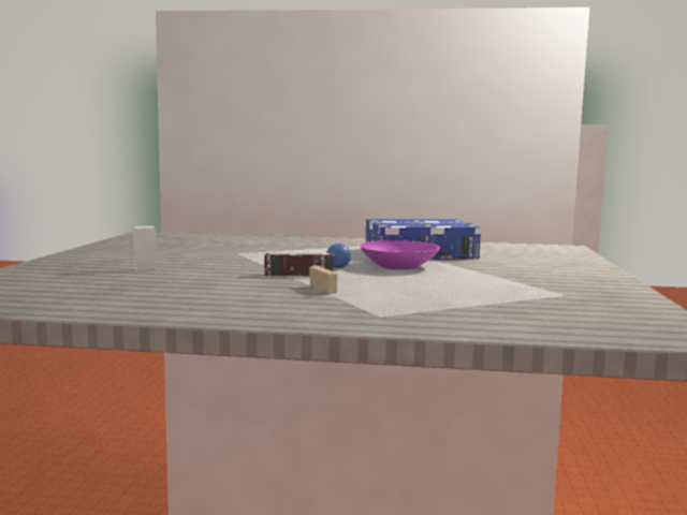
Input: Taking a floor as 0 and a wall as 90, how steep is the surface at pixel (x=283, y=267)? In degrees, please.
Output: 90
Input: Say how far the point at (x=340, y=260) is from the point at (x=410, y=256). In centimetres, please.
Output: 10.7
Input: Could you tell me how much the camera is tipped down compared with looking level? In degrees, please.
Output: 9
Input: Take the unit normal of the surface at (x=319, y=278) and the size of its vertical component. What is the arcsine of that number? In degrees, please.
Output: 1
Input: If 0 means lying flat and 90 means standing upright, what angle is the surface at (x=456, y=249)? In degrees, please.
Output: 90
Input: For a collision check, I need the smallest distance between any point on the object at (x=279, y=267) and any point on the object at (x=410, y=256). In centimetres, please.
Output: 6.5
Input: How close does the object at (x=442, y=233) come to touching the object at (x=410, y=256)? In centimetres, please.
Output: 0.6
